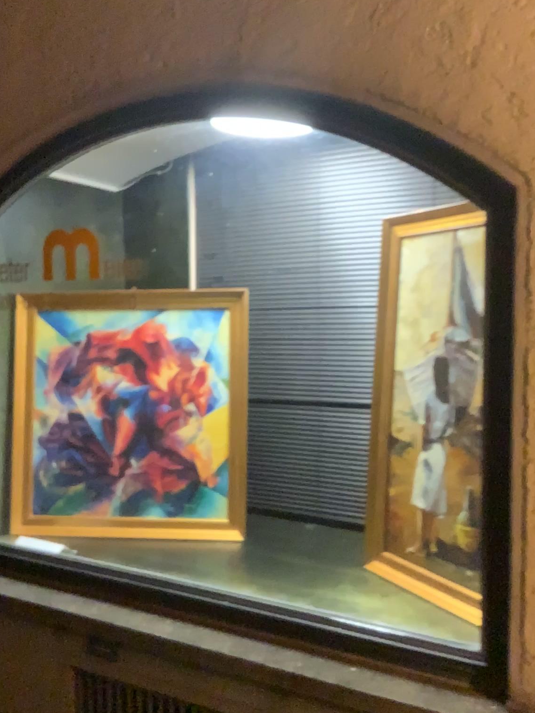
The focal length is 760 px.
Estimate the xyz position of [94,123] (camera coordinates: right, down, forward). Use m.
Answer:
(-0.50, -0.68, 2.21)

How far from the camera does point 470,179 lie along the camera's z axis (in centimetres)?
169

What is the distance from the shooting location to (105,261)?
328cm

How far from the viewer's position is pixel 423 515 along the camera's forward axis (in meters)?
2.27

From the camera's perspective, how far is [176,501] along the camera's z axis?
282 cm

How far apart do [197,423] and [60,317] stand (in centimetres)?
65

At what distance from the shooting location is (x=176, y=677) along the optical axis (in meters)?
2.13

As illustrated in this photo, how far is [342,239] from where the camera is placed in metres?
2.85

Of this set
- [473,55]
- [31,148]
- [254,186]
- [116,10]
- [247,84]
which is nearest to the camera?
[473,55]

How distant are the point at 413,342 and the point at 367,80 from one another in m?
0.83

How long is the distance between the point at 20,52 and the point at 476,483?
1.85 m

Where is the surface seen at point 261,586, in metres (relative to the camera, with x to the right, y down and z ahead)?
(-0.02, 0.64, 2.14)

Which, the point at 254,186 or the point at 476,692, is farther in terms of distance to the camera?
the point at 254,186

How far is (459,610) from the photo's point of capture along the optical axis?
6.68ft

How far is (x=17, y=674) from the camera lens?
8.09ft

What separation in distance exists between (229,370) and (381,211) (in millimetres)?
831

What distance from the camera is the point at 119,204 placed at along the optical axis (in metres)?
3.35

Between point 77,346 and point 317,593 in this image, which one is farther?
point 77,346

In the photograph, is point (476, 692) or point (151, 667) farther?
point (151, 667)

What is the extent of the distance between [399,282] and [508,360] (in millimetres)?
799

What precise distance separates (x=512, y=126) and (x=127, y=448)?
6.01 feet

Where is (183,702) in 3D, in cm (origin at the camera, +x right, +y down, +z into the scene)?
(-23, 96, 214)

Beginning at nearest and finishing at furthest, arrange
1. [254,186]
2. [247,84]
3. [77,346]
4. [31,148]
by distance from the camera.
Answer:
[247,84] < [31,148] < [77,346] < [254,186]
